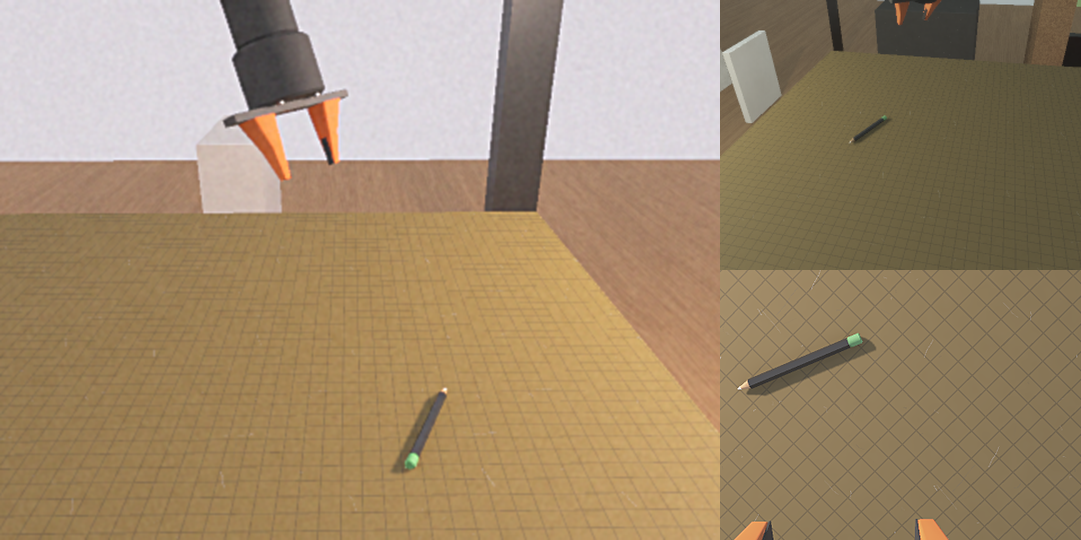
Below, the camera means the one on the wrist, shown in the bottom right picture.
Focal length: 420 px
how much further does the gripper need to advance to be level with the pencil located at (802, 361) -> 0.240 m
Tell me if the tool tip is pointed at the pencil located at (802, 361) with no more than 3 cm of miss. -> no
